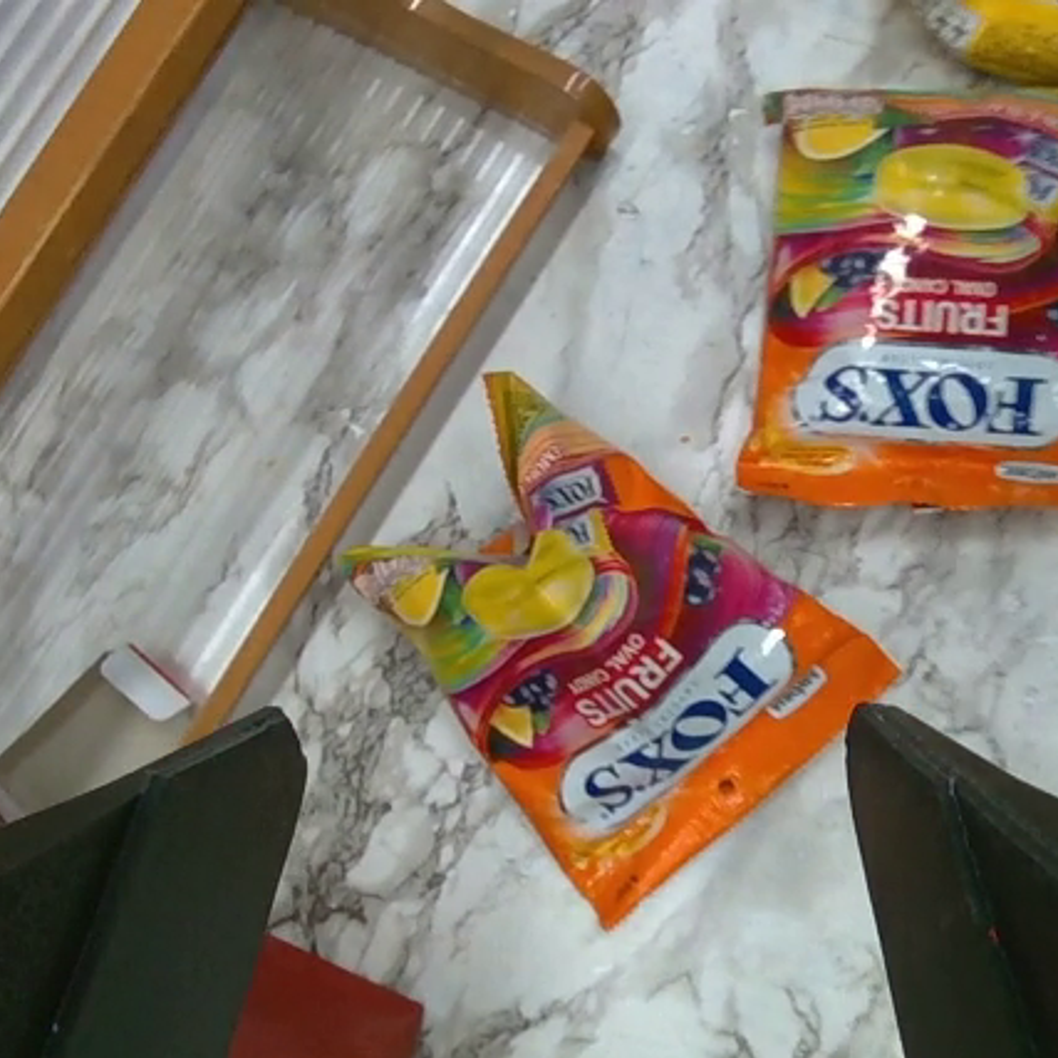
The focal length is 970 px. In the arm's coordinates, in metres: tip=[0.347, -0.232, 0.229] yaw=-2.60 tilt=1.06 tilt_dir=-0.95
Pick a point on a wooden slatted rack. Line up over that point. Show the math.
Wooden slatted rack: pixel (390, 422)
Going straight down, the gripper lands at: (667, 760)
Gap right in the picture ≈ -0.098 m
Gap up in the picture ≈ 0.122 m
Picture right, in the arm's axes = (cos(yaw), sin(yaw)) = (cos(-2.60), sin(-2.60)) = (-0.857, -0.516)
Picture up, in the arm's axes = (-sin(yaw), cos(yaw)) = (0.516, -0.857)
Move = gap right · picture right + gap up · picture up = -0.098 · (-0.857, -0.516) + 0.122 · (0.516, -0.857) = (0.147, -0.054) m
Target = tip + move = (0.347, -0.232) + (0.147, -0.054) = (0.494, -0.286) m
Distance to move = √(0.147² + (-0.054)²) = 0.157 m
Lined up to begin with (within 0.02 m)? 0.157 ≥ 0.02, so no
